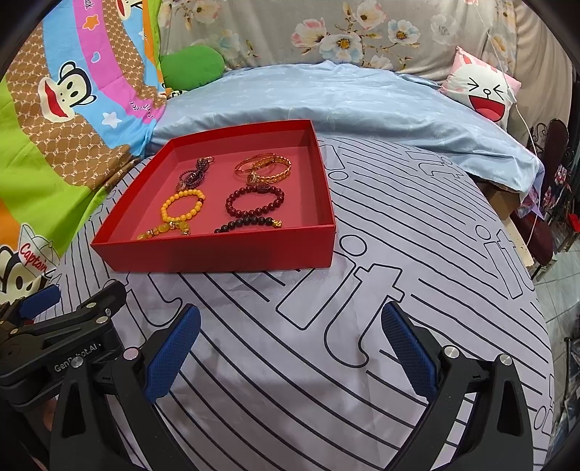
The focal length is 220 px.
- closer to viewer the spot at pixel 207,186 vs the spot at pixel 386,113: the spot at pixel 207,186
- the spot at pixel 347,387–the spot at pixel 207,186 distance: 281 millimetres
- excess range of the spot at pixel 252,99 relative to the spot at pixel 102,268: 270 millimetres
